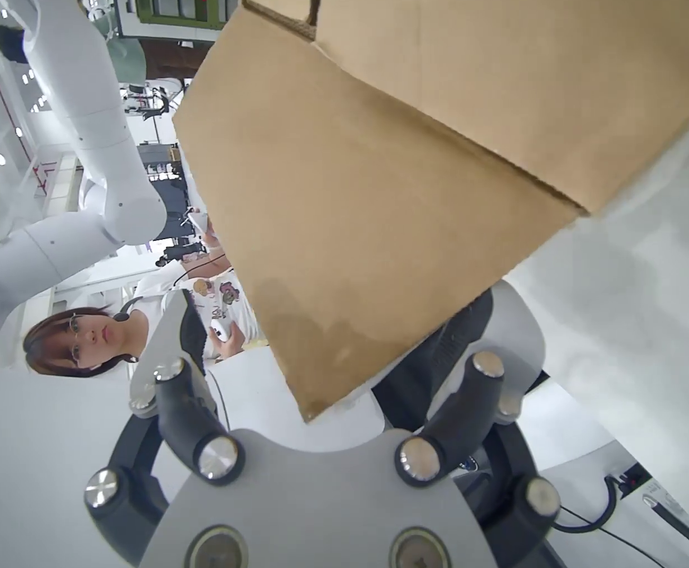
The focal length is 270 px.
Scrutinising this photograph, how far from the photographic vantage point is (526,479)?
0.065 meters

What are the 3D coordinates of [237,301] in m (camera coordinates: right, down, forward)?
(-0.354, 0.057, 0.855)

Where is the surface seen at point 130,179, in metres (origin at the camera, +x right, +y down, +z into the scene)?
(-0.318, -0.154, 0.361)

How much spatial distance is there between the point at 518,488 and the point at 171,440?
0.279 feet

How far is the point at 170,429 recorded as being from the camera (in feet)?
0.205

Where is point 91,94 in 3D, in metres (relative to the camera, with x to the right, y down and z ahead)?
(-0.295, -0.222, 0.264)

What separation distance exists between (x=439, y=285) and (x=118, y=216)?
0.483 metres

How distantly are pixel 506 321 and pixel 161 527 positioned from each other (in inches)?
3.86

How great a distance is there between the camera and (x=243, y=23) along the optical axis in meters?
0.172

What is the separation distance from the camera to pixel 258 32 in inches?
6.46

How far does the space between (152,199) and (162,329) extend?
0.426 meters

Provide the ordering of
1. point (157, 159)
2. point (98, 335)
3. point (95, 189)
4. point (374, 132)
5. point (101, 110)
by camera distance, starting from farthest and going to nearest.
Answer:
point (157, 159) > point (98, 335) > point (95, 189) > point (101, 110) > point (374, 132)

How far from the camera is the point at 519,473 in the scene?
6.8 cm

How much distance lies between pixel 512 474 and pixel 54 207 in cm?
757.8

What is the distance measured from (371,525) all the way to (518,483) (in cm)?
4.1

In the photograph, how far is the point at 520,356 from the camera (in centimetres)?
7.7

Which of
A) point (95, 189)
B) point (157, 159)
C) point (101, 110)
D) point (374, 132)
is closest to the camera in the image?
point (374, 132)

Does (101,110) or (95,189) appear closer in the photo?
(101,110)

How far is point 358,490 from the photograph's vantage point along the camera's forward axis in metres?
0.054

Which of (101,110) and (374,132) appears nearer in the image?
(374,132)

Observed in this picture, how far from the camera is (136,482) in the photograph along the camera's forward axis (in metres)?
0.060

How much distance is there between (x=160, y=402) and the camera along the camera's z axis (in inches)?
2.68

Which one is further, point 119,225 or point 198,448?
point 119,225
